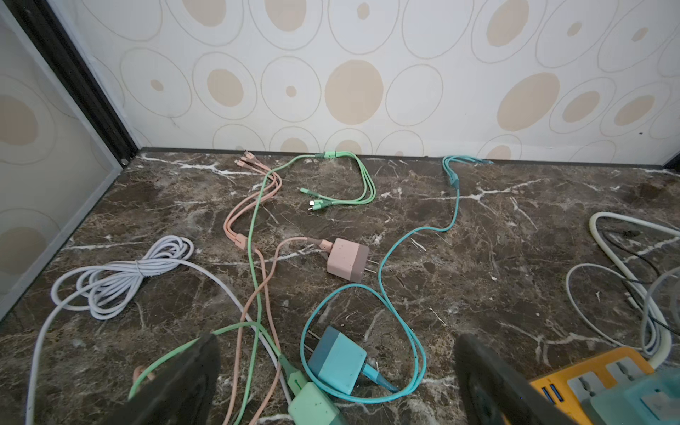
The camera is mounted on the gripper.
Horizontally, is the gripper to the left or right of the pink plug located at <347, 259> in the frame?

left

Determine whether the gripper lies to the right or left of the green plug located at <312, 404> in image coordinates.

right

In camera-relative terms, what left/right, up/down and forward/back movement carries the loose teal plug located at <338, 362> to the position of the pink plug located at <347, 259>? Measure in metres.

right 0.011 metres, up 0.078 metres and forward 0.069 metres

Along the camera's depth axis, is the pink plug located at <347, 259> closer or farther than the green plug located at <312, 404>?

farther

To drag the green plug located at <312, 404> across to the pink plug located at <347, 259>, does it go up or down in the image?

up

